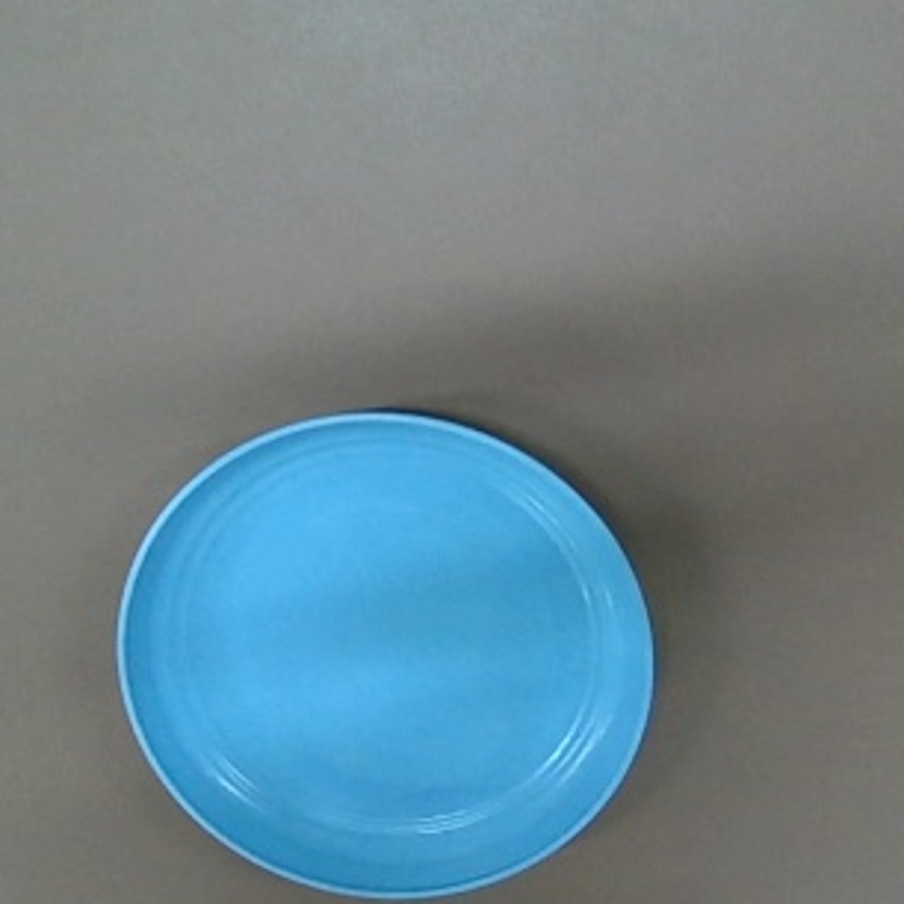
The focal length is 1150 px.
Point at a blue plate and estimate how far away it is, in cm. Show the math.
Pixel: (385, 627)
Edges: (119, 655), (651, 655)
Span in the image = 651 - 119 = 532 px
Physical span: about 19.6 cm
Distance = focal length * physical span / span in the image = 1150 * 19.6 / 532 = 42.4 cm
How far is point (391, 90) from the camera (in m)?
0.374
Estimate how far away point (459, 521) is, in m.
0.421
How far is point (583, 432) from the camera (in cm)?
41.4
